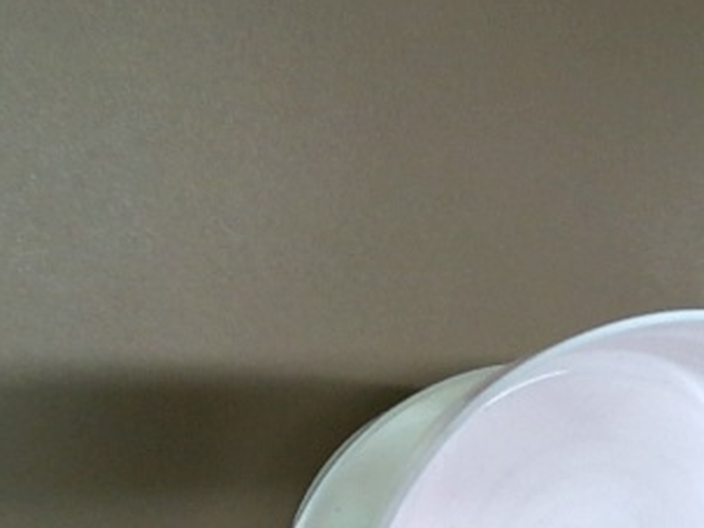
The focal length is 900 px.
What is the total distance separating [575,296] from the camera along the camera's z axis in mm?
256

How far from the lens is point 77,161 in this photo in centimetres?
22.4

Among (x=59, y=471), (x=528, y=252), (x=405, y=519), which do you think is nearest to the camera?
(x=405, y=519)

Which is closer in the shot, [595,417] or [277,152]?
[595,417]

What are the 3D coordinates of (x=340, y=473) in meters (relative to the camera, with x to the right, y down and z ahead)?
(-0.002, 0.045, 0.193)

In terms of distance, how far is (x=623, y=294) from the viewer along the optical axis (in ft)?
0.85

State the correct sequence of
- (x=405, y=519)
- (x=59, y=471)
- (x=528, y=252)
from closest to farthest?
(x=405, y=519)
(x=59, y=471)
(x=528, y=252)

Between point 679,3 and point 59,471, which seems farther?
point 679,3

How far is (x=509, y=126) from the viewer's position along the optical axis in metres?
0.25

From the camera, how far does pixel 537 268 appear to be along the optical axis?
25.3 cm

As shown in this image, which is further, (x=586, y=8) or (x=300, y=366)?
(x=586, y=8)

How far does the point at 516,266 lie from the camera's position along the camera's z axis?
25.2 cm

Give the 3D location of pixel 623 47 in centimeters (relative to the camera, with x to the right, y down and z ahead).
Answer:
(8.0, -6.4, 26.3)

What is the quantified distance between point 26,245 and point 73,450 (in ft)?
0.17

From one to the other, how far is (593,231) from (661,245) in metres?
0.02

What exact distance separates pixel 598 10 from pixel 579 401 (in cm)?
13.5

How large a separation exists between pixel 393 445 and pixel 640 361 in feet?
0.17

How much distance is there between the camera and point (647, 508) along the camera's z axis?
0.587 feet

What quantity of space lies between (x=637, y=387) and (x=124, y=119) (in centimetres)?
13.8

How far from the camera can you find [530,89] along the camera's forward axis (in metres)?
0.26

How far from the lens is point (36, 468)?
0.22m

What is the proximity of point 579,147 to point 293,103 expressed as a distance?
0.08m

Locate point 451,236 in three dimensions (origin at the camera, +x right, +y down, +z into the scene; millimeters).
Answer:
(28, -8, 247)
